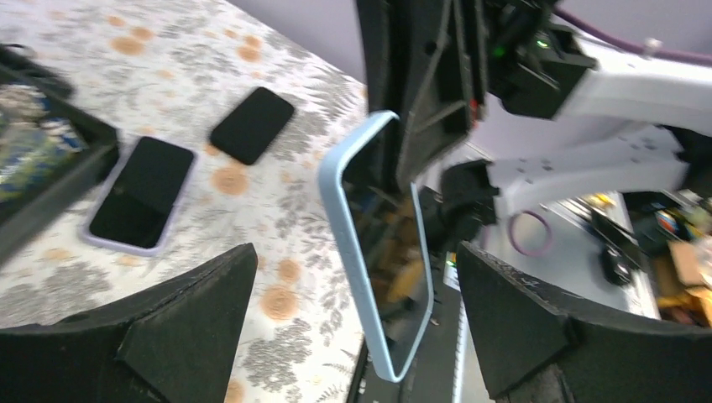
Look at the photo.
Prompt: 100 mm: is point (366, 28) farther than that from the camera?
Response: Yes

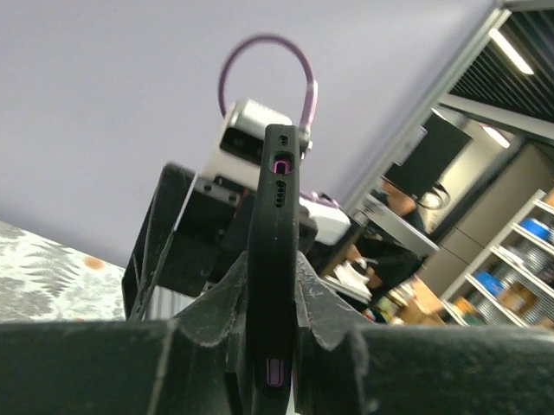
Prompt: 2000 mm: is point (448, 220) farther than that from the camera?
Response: Yes

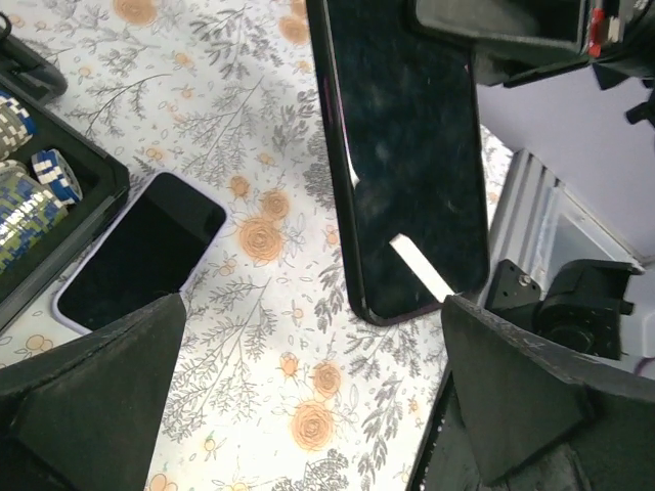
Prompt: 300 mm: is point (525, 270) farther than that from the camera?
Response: Yes

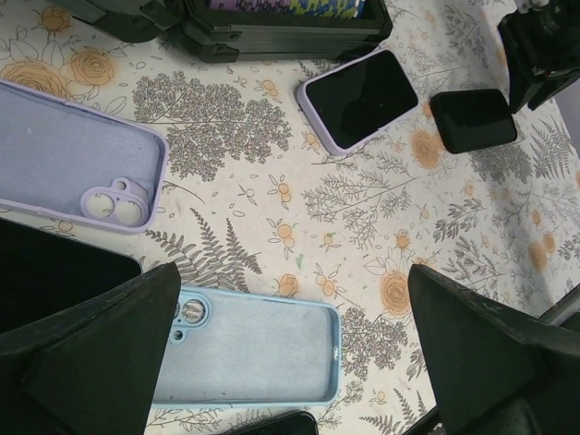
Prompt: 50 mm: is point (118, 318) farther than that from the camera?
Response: Yes

